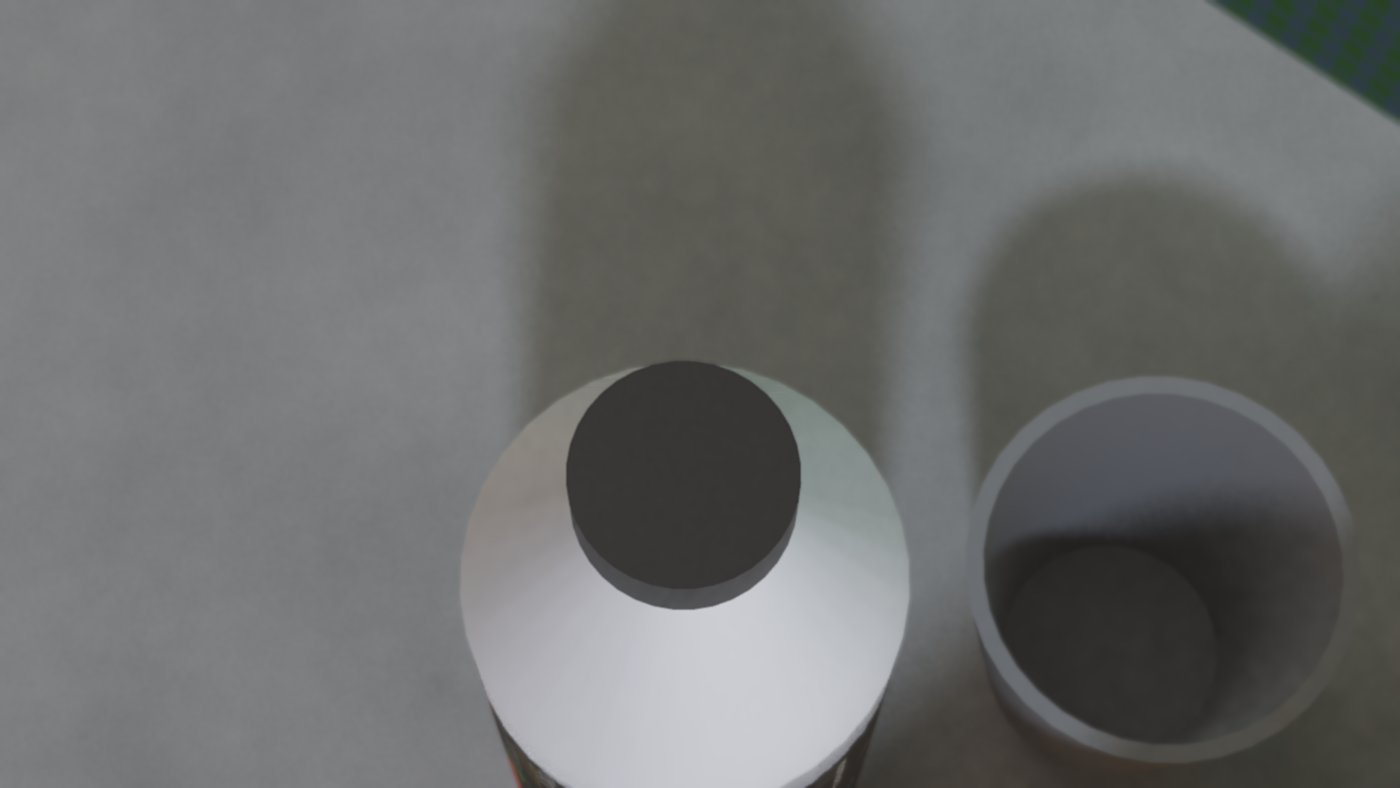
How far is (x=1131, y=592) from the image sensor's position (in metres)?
0.619

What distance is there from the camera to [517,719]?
469 millimetres

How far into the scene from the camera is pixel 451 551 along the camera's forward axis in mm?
625

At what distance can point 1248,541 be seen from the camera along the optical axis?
58.6 centimetres

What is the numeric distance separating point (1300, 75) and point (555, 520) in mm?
260

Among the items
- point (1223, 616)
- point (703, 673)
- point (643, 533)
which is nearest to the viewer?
point (643, 533)

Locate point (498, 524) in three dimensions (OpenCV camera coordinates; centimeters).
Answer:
(-2.9, 1.9, 46.6)

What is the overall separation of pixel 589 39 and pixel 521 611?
0.220m

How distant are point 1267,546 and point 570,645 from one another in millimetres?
176

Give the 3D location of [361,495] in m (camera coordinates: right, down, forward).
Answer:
(-0.065, 0.019, 0.628)

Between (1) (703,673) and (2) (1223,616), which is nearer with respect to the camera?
(1) (703,673)

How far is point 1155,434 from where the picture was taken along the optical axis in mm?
570

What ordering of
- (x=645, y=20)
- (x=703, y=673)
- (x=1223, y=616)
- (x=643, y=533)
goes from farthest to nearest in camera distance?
(x=645, y=20) → (x=1223, y=616) → (x=703, y=673) → (x=643, y=533)

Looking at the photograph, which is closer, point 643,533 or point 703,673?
point 643,533

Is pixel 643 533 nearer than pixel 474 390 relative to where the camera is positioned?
Yes

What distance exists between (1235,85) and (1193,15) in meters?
0.017

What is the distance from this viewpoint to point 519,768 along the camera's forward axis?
1.719ft

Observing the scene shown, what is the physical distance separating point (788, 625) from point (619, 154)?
0.713ft

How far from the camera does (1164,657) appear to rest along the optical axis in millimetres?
616

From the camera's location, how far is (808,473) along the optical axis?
452mm

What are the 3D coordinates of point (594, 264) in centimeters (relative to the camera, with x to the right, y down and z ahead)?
(-2.1, -2.5, 64.0)

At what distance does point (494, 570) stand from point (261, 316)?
0.186 meters

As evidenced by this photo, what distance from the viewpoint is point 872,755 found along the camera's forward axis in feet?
2.016
